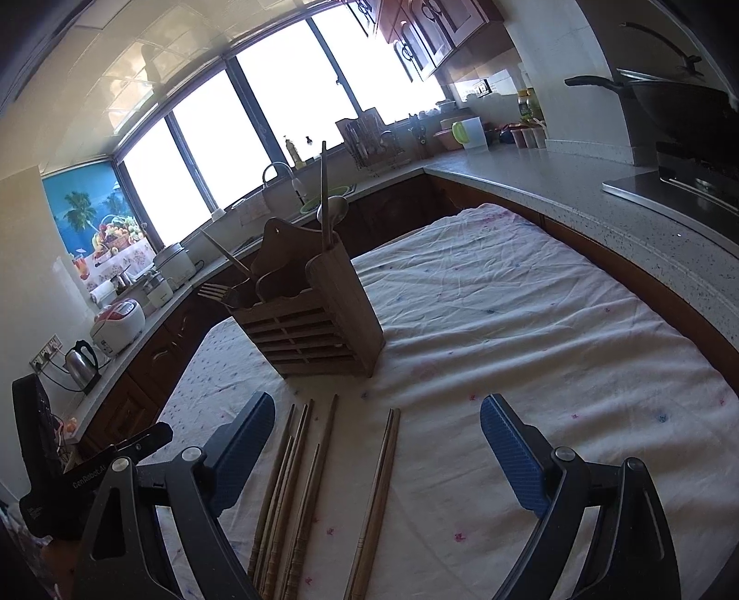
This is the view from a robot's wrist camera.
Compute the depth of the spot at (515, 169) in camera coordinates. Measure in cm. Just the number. 57.1
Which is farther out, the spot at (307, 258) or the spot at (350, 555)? spot at (307, 258)
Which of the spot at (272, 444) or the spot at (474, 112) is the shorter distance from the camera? spot at (272, 444)
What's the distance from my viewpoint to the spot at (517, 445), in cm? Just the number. 7.6
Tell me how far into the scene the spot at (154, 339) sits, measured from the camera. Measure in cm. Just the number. 103.9
